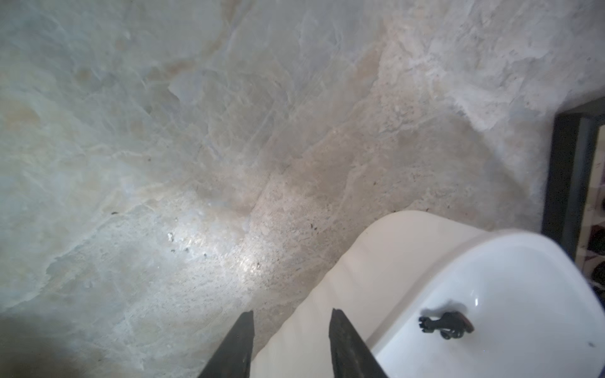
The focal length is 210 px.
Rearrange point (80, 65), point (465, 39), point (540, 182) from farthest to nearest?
point (540, 182) → point (465, 39) → point (80, 65)

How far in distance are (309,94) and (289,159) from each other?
1.39 inches

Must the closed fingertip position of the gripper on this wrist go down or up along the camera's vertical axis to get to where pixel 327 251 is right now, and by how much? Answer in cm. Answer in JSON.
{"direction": "up", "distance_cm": 1.8}

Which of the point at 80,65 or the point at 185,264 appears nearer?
the point at 80,65

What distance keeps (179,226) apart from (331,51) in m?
0.13

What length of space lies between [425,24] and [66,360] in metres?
0.30

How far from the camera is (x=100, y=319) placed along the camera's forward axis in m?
0.14

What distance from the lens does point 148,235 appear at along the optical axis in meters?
0.12

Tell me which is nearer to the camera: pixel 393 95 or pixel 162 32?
pixel 162 32

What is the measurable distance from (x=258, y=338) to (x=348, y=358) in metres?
0.11

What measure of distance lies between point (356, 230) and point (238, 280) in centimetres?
8.6

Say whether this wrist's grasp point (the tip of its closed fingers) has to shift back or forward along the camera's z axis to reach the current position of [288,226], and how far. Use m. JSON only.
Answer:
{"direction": "forward", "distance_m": 0.043}

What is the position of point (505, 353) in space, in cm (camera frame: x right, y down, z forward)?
(17.4, 11.5, 17.1)

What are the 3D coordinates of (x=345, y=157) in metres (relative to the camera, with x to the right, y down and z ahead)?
(0.033, -0.025, 0.131)

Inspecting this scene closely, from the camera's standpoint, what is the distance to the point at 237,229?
0.13 m

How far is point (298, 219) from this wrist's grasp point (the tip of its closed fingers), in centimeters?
5.9

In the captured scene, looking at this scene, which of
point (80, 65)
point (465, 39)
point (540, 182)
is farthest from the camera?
point (540, 182)

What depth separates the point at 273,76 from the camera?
4.42 inches

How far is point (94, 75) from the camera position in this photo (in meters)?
0.10

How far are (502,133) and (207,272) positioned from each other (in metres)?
0.22

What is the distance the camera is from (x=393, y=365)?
0.622 ft

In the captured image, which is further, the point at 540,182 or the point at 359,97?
the point at 540,182

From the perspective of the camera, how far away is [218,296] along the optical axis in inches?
5.64

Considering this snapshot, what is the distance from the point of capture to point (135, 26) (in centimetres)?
9.8

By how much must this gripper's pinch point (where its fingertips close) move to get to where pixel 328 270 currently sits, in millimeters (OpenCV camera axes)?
(27, -5, 57)

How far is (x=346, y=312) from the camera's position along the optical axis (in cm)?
11.7

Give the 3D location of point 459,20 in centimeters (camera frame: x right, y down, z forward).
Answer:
(9.4, -9.5, 11.9)
